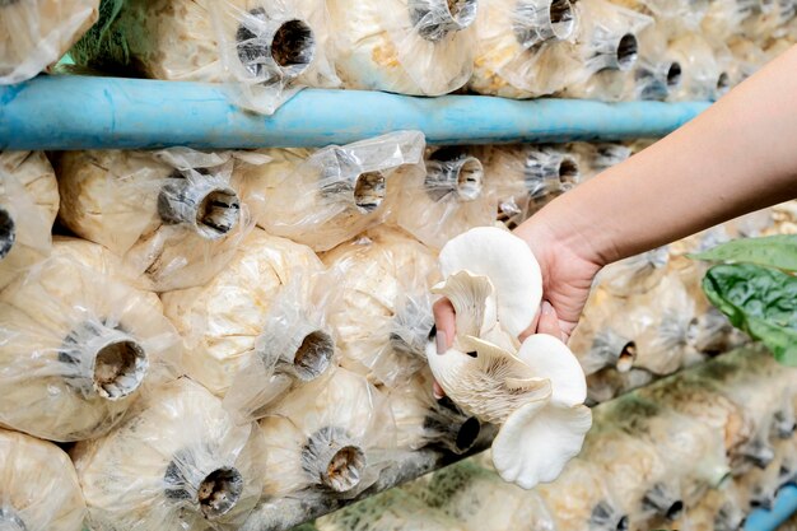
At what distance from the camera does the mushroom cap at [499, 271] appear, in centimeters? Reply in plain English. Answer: Roughly 83.8 cm from the viewpoint.
